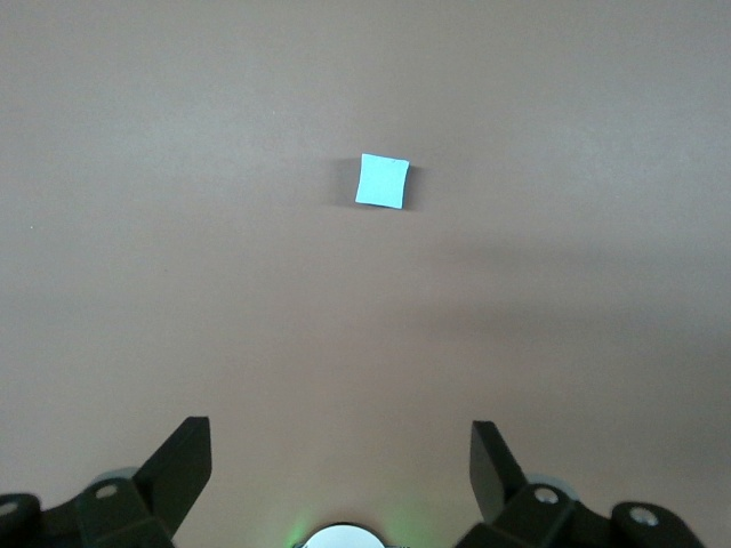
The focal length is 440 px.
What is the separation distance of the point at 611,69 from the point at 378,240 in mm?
371

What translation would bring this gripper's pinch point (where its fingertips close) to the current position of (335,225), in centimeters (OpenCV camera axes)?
(-3.6, -13.5, 44.3)

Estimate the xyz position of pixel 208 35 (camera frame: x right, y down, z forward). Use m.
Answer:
(-0.206, -0.313, 0.564)

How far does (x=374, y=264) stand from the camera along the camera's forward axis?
61.6cm

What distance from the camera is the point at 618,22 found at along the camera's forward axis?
55.2 centimetres

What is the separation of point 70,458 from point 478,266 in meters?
0.68

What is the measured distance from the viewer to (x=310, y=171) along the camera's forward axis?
0.59 metres

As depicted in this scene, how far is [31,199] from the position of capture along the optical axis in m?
0.61

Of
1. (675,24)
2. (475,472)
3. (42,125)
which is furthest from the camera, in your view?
(42,125)

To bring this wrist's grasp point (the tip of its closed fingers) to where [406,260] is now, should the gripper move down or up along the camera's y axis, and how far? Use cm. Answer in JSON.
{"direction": "up", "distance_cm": 8.7}

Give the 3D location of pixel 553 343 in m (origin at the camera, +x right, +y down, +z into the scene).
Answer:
(0.263, 0.092, 0.630)

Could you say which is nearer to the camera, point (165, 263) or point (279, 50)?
point (279, 50)

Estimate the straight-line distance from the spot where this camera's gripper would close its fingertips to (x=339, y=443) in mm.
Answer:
538

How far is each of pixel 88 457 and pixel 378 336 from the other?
0.49m

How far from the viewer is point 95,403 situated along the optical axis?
662 millimetres

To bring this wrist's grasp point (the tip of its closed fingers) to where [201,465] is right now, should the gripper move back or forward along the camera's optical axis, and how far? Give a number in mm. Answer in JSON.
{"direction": "back", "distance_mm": 20}

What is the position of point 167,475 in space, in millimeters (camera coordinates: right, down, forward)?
(-54, 53, 118)

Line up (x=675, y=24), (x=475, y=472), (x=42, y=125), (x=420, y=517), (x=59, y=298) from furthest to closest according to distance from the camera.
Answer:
(x=420, y=517) → (x=59, y=298) → (x=42, y=125) → (x=675, y=24) → (x=475, y=472)

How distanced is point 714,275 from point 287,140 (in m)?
0.61

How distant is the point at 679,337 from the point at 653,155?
257mm

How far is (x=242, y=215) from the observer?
60.7 centimetres

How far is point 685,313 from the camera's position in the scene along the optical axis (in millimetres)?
616

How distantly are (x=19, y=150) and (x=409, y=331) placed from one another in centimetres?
58.8

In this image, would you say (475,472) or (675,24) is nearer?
(475,472)

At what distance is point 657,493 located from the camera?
2.182 feet

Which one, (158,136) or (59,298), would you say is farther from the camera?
(59,298)

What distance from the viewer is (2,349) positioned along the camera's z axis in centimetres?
64.7
